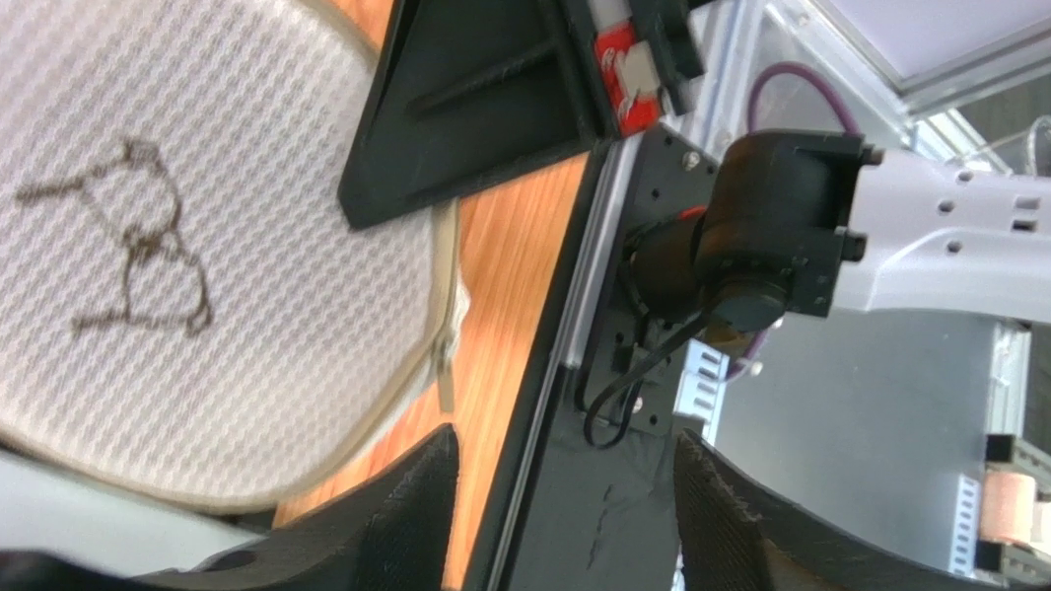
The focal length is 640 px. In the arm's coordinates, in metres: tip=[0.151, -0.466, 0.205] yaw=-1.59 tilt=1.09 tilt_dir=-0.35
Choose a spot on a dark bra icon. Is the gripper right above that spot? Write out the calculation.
Dark bra icon: at (136, 259)
Spot straight below the gripper: (356, 439)
Error right in the image ≈ -0.091 m
Error up in the image ≈ 0.054 m
Image right, in the arm's axes = (cos(yaw), sin(yaw)) = (cos(-1.59), sin(-1.59)) = (-0.019, -1.000)
Image up, in the arm's axes = (-sin(yaw), cos(yaw)) = (1.000, -0.019)
Move = error right × image right + error up × image up = -0.091 × (-0.019, -1.000) + 0.054 × (1.000, -0.019) = (0.056, 0.090) m
New position = tip + move = (0.151, -0.466) + (0.056, 0.090) = (0.207, -0.376) m
Distance to move = √(0.056² + 0.090²) = 0.106 m
Lined up (within 0.02 m)? 0.106 ≥ 0.02, so no
